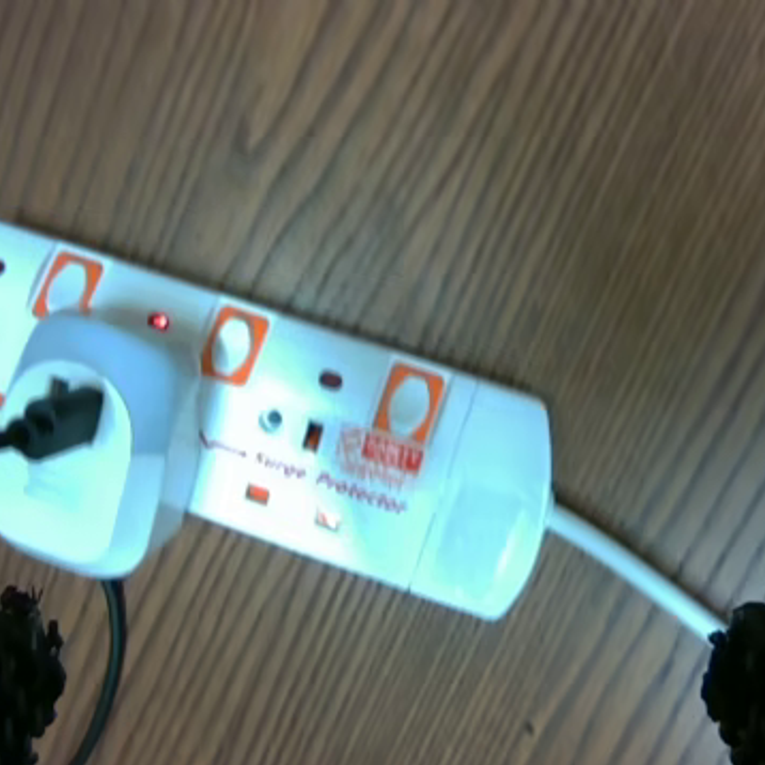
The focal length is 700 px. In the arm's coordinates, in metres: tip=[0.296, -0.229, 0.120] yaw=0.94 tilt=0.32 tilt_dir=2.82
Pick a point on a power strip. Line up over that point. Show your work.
Power strip: pixel (353, 451)
Spot straight below the gripper: (436, 462)
Error right in the picture: about -0.023 m
Error up in the picture: about 0.001 m
Picture right, in the arm's axes = (cos(yaw), sin(yaw)) = (cos(0.94), sin(0.94)) = (0.590, 0.808)
Picture up, in the arm's axes = (-sin(yaw), cos(yaw)) = (-0.808, 0.590)
Move = error right * picture right + error up * picture up = -0.023 * (0.590, 0.808) + 0.001 * (-0.808, 0.590) = (-0.014, -0.018) m
Target = tip + move = (0.296, -0.229) + (-0.014, -0.018) = (0.282, -0.247) m
Length of the move = sqrt((-0.014)^2 + (-0.018)^2) = 0.023 m
Lined up already (within 0.02 m)? 0.023 >= 0.02, so no
